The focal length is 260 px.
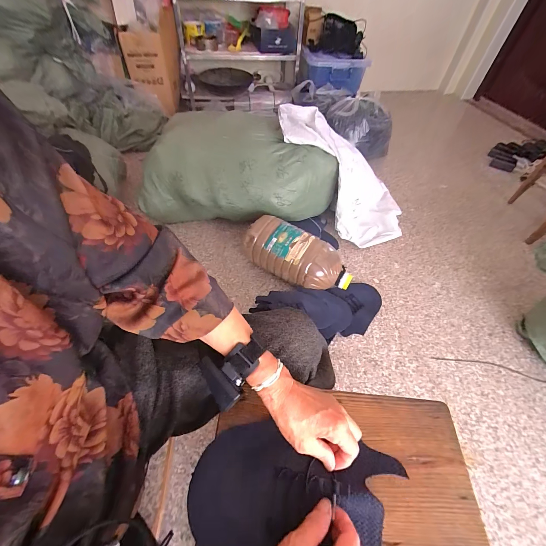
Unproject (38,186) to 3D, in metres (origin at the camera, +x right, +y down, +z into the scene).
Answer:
(-0.153, -0.056, 0.168)

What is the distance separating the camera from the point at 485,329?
2.955 ft

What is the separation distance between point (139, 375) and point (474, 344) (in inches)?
39.65

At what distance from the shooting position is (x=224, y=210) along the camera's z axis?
100.1 cm

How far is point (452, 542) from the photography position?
0.295 meters

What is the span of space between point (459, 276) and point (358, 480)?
98.9 cm

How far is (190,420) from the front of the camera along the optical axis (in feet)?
1.334

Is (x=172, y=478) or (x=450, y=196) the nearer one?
(x=172, y=478)

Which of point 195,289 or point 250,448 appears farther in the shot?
point 250,448

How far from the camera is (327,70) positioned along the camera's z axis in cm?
123.2

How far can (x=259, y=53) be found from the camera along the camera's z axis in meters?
1.193

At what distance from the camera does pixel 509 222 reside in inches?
49.26

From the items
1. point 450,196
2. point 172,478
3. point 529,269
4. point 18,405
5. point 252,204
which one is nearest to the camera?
point 18,405

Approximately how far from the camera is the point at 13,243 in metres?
0.174

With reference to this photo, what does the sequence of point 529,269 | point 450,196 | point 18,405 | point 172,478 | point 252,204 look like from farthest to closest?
point 450,196, point 529,269, point 252,204, point 172,478, point 18,405

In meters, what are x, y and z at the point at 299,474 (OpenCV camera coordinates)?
(0.033, 0.248, 0.318)

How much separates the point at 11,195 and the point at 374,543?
18.24 inches

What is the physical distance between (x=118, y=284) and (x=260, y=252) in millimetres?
662

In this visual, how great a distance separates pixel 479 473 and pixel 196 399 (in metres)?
0.766

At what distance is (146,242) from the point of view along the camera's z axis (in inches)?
10.69

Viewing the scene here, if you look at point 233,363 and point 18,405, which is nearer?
point 18,405

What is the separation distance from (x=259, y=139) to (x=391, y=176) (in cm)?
82.3

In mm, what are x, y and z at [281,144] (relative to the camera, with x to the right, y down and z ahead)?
(30, -444, 891)
